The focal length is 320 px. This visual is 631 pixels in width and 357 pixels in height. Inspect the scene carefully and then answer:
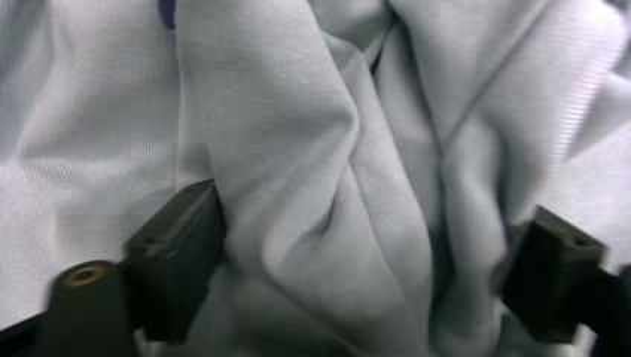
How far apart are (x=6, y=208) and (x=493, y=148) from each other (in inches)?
6.77

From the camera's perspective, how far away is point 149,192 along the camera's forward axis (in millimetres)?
103

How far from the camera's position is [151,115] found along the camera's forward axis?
0.101 meters

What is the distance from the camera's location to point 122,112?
0.358ft

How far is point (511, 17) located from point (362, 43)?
0.049 m

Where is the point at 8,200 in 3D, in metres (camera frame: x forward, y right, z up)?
(0.117, -0.113, -0.008)

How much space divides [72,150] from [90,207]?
0.034 metres

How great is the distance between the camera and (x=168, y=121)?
103 mm

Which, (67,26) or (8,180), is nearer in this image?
(67,26)

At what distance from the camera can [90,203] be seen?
0.100 meters

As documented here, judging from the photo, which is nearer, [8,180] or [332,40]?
[332,40]

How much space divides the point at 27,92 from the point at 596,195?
0.664ft

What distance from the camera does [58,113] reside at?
0.114 metres

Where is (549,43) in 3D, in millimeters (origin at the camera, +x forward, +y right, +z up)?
(97, 71, 41)

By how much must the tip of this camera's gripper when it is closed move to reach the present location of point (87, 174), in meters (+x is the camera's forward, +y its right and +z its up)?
(0.005, -0.094, 0.009)

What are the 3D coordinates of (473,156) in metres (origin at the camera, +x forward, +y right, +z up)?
(0.094, 0.046, 0.006)

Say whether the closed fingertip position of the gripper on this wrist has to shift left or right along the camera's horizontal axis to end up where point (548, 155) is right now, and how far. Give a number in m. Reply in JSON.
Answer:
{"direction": "right", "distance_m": 0.055}

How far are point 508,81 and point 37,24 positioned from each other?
0.150m

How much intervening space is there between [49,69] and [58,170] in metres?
0.037

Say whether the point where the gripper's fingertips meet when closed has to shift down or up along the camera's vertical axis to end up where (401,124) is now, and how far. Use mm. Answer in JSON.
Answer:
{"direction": "up", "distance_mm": 23}

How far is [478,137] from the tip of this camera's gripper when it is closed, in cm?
4.9

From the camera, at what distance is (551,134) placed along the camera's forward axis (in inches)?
3.75

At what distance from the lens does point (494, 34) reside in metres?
0.101

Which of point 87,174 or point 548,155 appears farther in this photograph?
point 87,174

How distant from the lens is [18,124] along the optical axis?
0.389 ft
